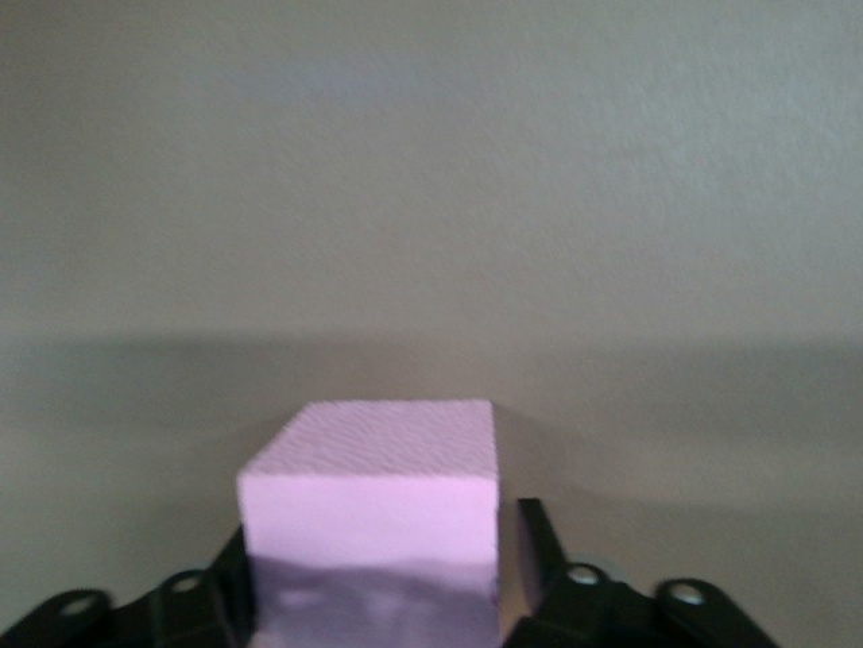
In the end effector's own frame, reaching the purple block takes a move of 0 cm left, 3 cm up and 4 cm back.
